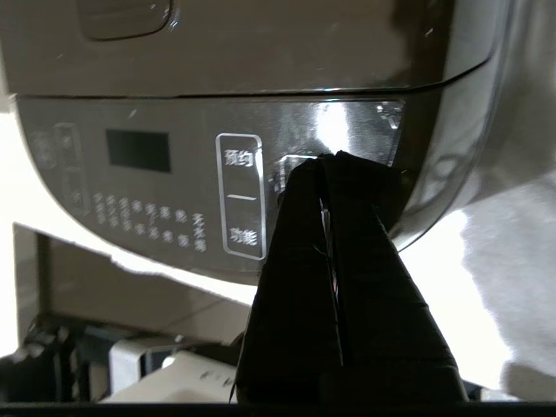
Work out how far the button located at column 240, row 167 is from the camera's viewpoint. (Unit: millimetres) A rough figure will do. Digits only.
143
How long is the button located at column 240, row 167 in actual size? (Unit: millimetres) A rough figure will do. Digits only.
45
